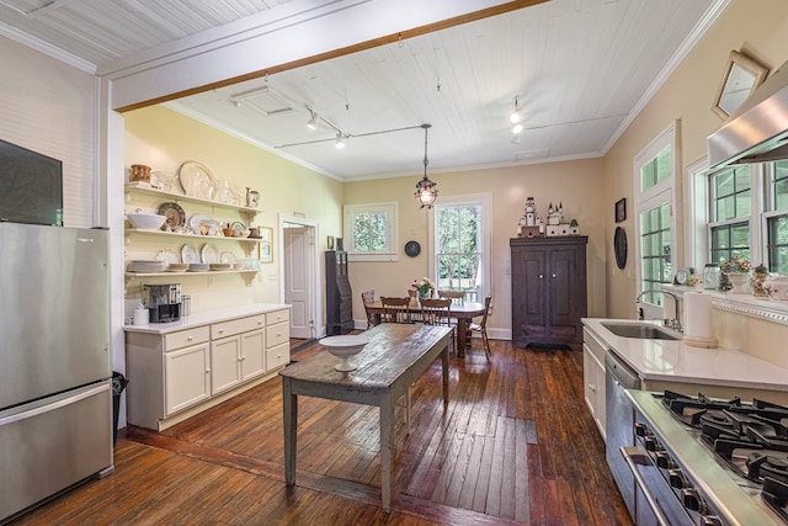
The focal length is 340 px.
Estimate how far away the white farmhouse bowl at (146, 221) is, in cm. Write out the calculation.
Edge pixels: (127, 217), (166, 220)
Physical span ≈ 35.1 cm
Apparent span = sqrt((166 - 127)^2 + (220 - 217)^2) = 39 px
Depth = focal length * physical span / apparent span = 340 * 35.1 / 39 = 306.0 cm
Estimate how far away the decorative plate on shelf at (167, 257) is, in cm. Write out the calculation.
Edge pixels: (157, 253), (180, 262)
Physical span ≈ 24.6 cm
Apparent span = sqrt((180 - 157)^2 + (262 - 253)^2) = 25 px
Depth = focal length * physical span / apparent span = 340 * 24.6 / 25 = 334.6 cm
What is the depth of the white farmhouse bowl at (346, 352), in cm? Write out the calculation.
Edge pixels: (318, 342), (368, 341)
Physical span ≈ 30.4 cm
Apparent span = sqrt((368 - 318)^2 + (342 - 341)^2) = 50 px
Depth = focal length * physical span / apparent span = 340 * 30.4 / 50 = 206.7 cm
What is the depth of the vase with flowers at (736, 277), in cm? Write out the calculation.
Edge pixels: (736, 255), (736, 293)
Physical span ≈ 22.3 cm
Apparent span = 293 - 255 = 38 px
Depth = focal length * physical span / apparent span = 340 * 22.3 / 38 = 199.5 cm
